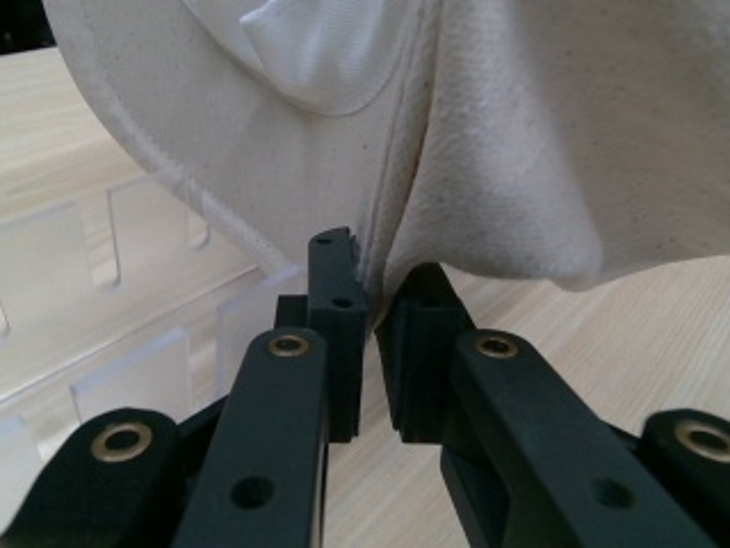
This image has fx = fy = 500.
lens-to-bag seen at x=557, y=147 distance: 9.4 centimeters
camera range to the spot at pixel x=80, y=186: 25.7 centimeters
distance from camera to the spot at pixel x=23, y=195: 24.4 centimeters
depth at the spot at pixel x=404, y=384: 8.7 centimeters
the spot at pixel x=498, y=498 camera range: 7.3 centimeters
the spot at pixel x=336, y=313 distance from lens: 8.3 centimeters
